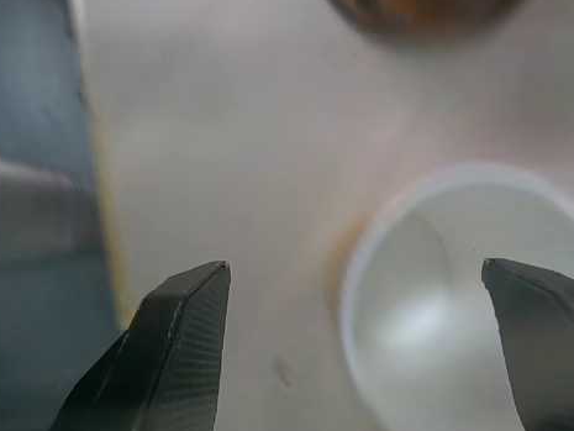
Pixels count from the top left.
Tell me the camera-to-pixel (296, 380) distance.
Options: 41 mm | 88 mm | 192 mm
192 mm
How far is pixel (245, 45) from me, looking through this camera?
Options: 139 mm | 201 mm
201 mm
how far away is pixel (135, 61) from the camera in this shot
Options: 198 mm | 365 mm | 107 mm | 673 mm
198 mm
